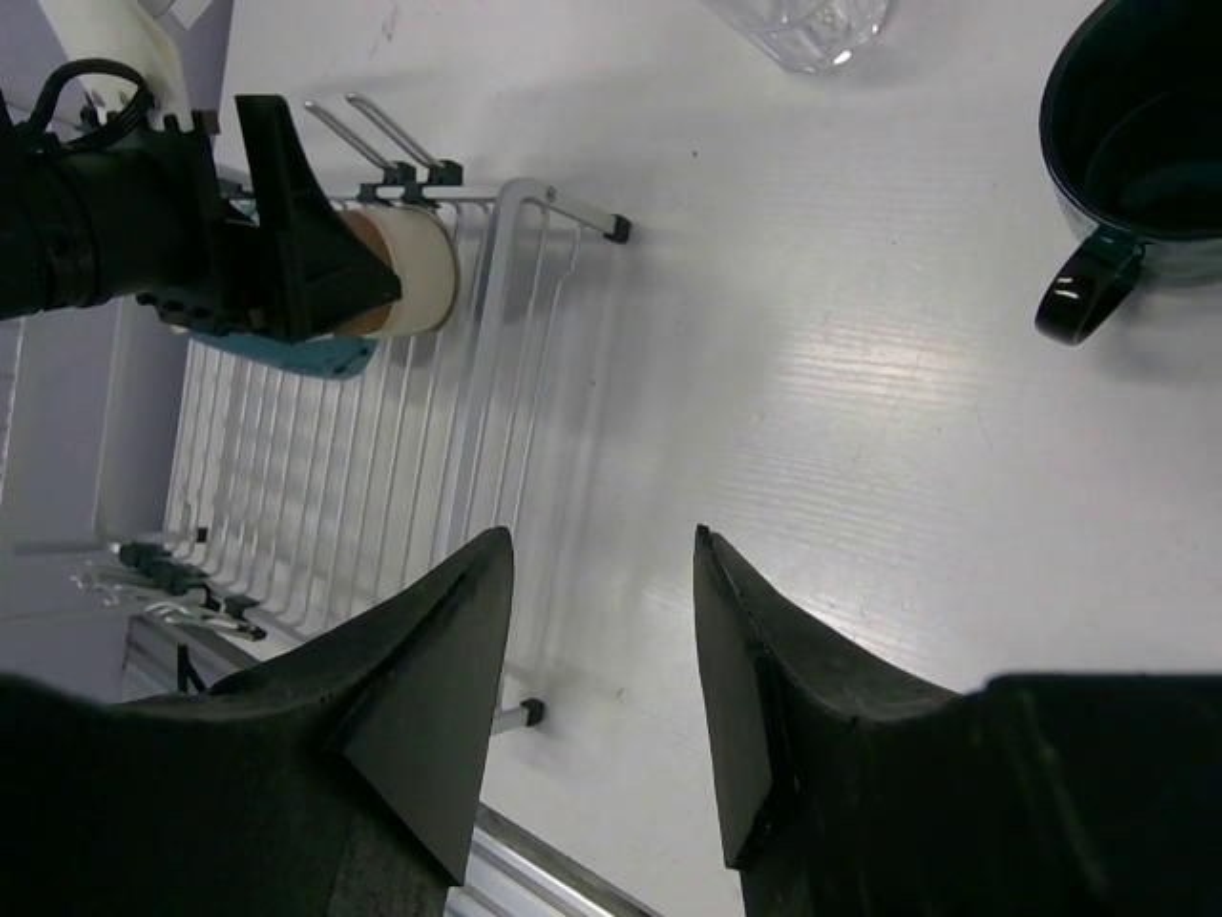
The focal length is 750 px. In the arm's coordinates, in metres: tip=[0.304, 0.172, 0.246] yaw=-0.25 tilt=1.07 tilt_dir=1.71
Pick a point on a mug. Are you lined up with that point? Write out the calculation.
Mug: at (1131, 119)
Going straight down, the gripper lands at: (916, 523)
Error right in the image ≈ 0.088 m
Error up in the image ≈ 0.160 m
Image right, in the arm's axes = (cos(yaw), sin(yaw)) = (cos(-0.25), sin(-0.25)) = (0.969, -0.247)
Image up, in the arm's axes = (-sin(yaw), cos(yaw)) = (0.247, 0.969)
Move = error right · image right + error up · image up = 0.088 · (0.969, -0.247) + 0.160 · (0.247, 0.969) = (0.125, 0.133) m
Goal = tip + move = (0.304, 0.172) + (0.125, 0.133) = (0.429, 0.305) m
Length of the move = √(0.125² + 0.133²) = 0.183 m
Lined up (within 0.02 m)? 0.183 ≥ 0.02, so no
